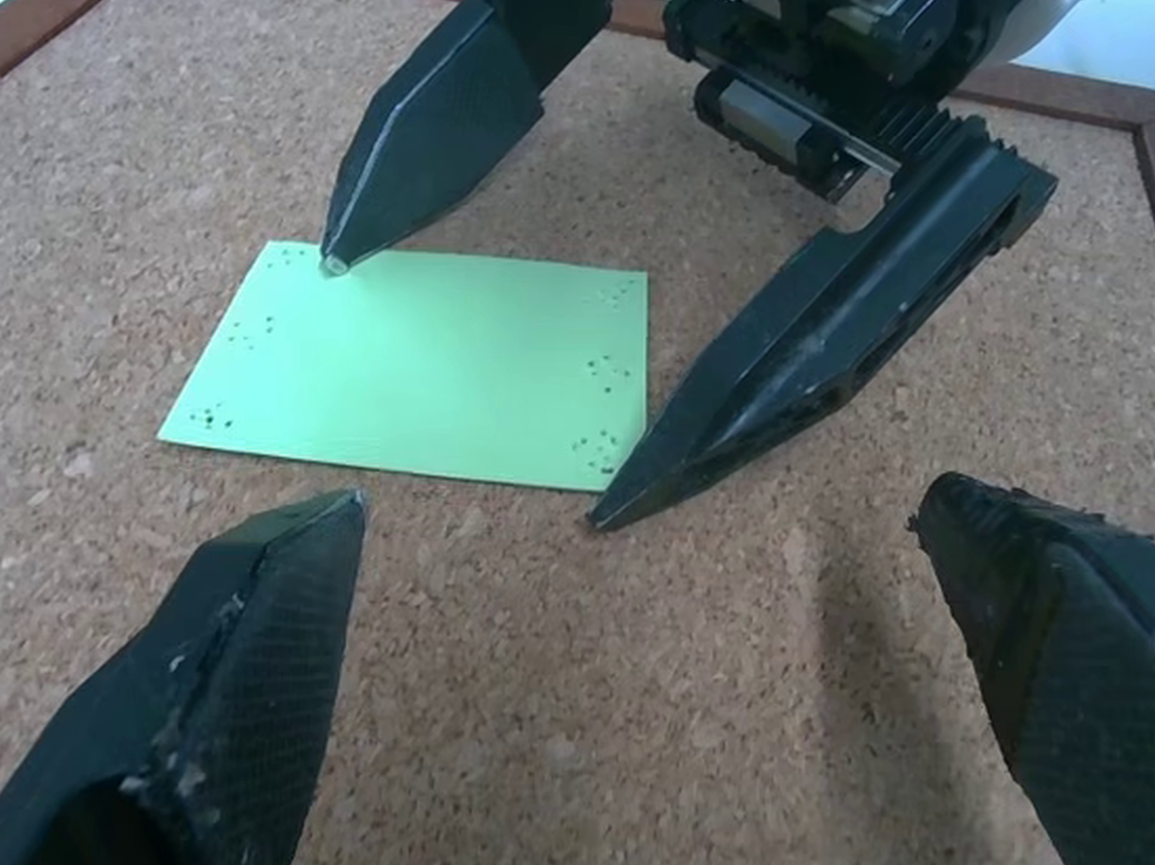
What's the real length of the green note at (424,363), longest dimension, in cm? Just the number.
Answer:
7.5
